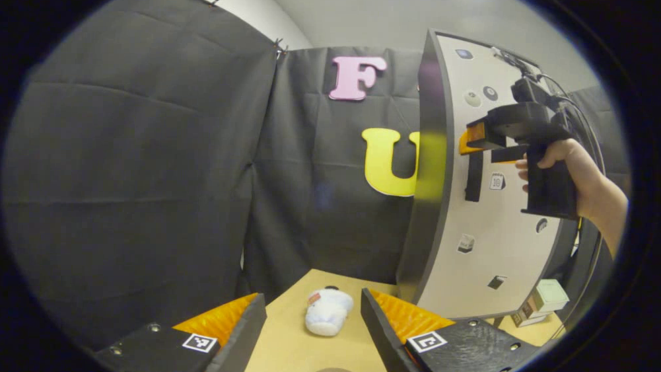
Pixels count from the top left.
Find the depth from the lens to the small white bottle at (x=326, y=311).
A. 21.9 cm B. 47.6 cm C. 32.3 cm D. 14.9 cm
B
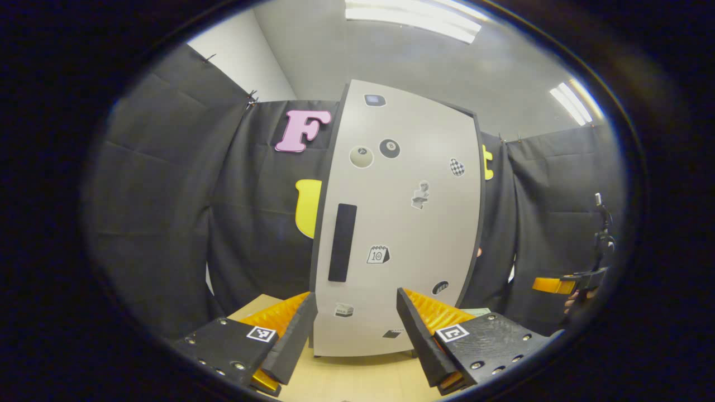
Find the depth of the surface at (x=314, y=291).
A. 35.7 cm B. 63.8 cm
A
